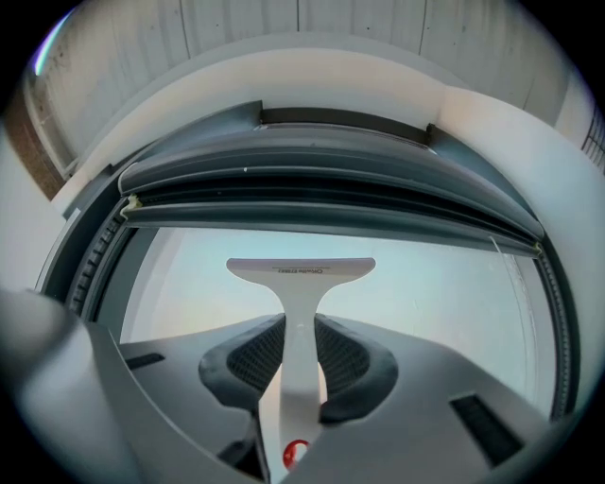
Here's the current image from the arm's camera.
| lens-to-point at [262, 225] distance (centimetres) | 10.1 |
| the point at [345, 216] depth value (centimetres) | 9.6 |
| straight-line distance the point at [262, 225] to the point at [355, 165] (centimetres) | 7.9 |
